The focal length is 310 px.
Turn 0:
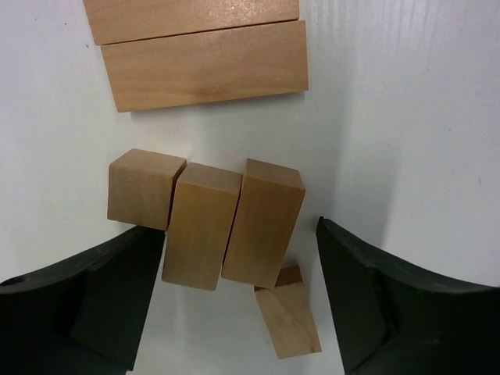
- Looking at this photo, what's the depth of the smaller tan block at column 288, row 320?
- about 15.9 centimetres
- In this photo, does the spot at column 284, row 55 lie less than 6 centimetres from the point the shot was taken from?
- nope
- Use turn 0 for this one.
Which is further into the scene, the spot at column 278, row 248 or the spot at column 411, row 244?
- the spot at column 411, row 244
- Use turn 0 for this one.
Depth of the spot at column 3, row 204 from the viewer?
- about 15.0 centimetres
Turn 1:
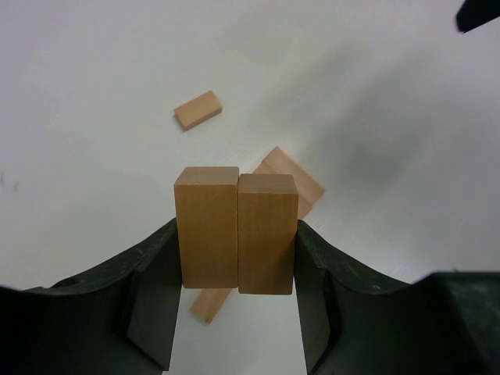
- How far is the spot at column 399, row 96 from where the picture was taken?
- about 38.9 centimetres
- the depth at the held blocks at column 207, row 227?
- about 12.7 centimetres
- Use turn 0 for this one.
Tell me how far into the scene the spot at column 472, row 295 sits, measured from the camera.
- about 4.5 centimetres
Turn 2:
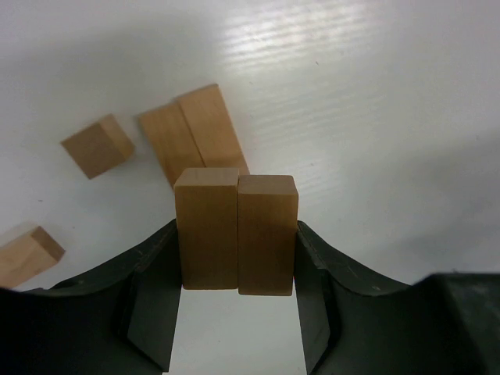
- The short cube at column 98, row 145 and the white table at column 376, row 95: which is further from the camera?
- the white table
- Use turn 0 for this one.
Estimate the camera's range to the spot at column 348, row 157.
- about 13.8 centimetres
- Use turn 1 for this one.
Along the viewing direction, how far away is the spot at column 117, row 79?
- about 36.2 centimetres
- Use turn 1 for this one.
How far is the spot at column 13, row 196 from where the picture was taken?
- about 32.4 centimetres
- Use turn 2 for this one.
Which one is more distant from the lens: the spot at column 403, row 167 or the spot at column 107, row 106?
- the spot at column 403, row 167
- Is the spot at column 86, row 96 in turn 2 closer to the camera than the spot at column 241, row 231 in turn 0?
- nope
